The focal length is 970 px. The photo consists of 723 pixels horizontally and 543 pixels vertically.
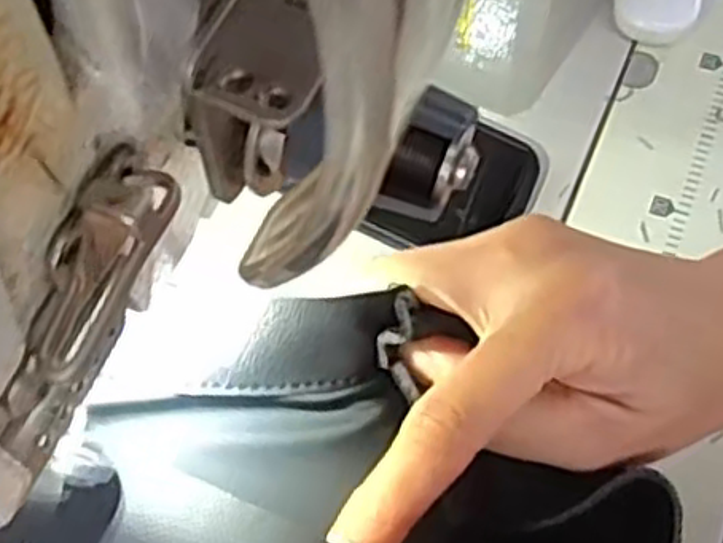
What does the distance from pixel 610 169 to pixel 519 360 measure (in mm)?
289

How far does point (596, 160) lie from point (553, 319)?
11.31 inches

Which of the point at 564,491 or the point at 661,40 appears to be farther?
the point at 661,40

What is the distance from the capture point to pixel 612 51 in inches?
20.57

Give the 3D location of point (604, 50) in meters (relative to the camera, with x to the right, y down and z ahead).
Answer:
(0.134, -0.122, 0.524)

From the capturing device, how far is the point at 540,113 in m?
0.504

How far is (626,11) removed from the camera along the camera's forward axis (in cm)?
51.7

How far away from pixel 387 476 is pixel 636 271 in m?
0.086

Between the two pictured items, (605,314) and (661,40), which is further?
(661,40)

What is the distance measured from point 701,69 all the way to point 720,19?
0.121 feet

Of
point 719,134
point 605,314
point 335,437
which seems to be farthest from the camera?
point 719,134

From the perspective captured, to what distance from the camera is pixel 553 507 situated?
253 millimetres

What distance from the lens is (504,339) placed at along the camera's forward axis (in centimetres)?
22.9

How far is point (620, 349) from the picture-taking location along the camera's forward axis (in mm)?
234

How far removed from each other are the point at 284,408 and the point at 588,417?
3.11 inches

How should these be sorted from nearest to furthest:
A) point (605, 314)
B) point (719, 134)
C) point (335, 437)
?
point (605, 314), point (335, 437), point (719, 134)

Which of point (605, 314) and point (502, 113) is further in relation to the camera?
point (502, 113)

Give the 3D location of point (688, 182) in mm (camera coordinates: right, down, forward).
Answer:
(167, -45, 483)

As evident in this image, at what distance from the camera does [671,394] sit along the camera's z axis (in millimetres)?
245

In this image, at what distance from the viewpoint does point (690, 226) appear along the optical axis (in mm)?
471

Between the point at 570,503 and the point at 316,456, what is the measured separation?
0.222 ft

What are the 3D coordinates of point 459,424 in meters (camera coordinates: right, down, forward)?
(0.023, 0.035, 0.224)

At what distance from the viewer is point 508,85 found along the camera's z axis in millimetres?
510
